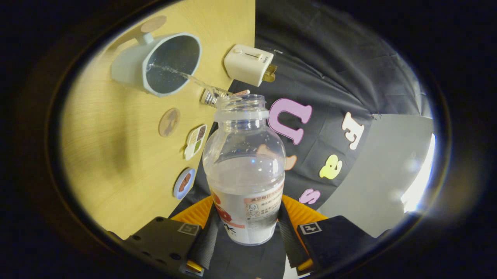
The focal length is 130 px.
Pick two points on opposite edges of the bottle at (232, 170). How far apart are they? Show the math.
Physical size: about 6.0 cm
Endpoints: (204, 170), (284, 170)
Size in pixels = 284 - 204 = 80 px
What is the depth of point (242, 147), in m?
0.085
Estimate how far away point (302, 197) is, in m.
1.016
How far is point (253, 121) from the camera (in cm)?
8.6
